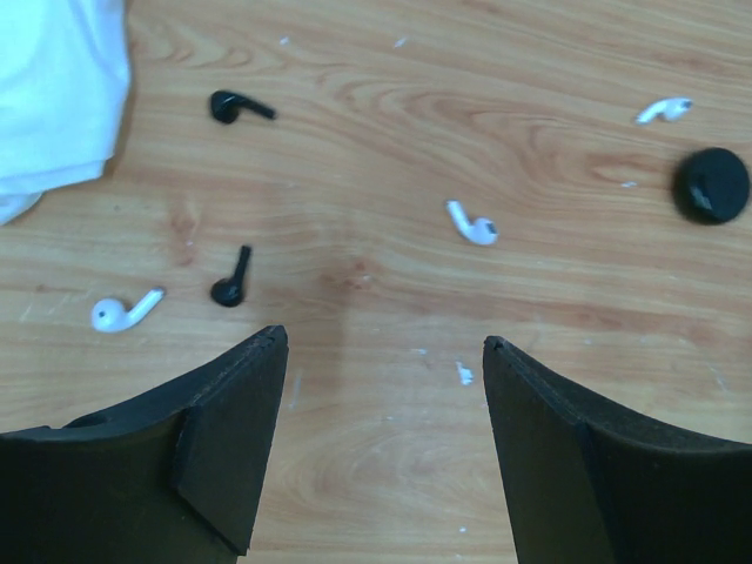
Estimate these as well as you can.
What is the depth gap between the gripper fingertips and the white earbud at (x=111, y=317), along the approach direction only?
0.043m
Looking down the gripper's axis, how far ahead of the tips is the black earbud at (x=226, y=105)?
0.133m
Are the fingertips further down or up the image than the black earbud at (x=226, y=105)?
Down
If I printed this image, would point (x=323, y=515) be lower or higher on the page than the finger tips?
Lower
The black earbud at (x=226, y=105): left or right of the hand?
Left
